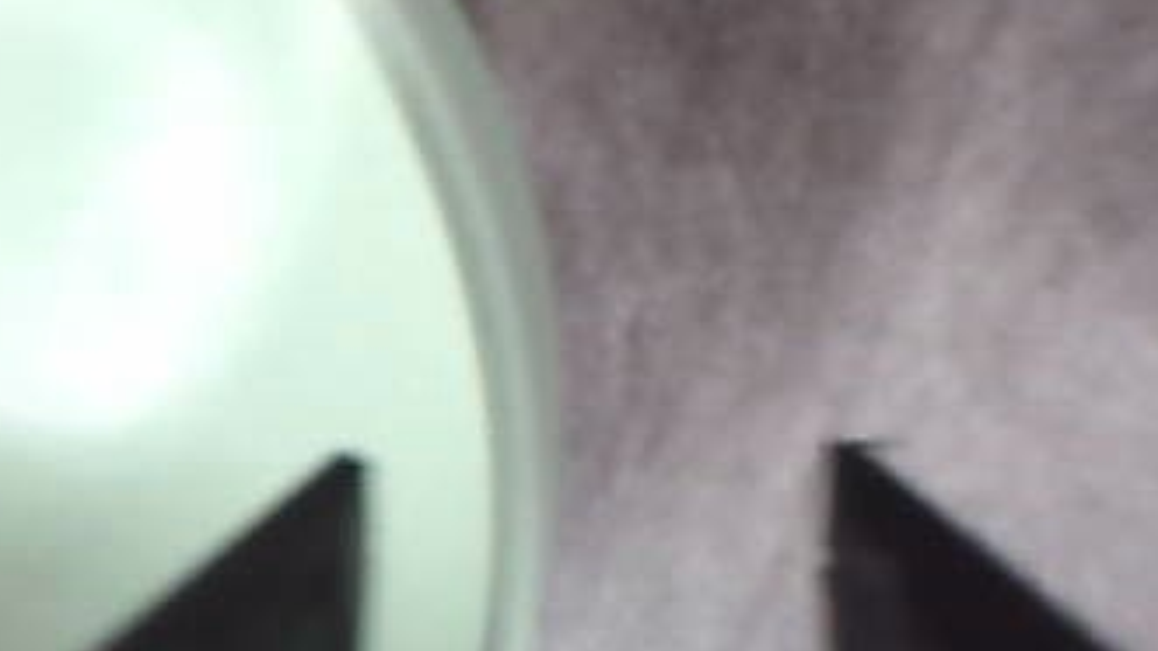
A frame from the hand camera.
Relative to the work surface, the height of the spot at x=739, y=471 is 0.0cm.
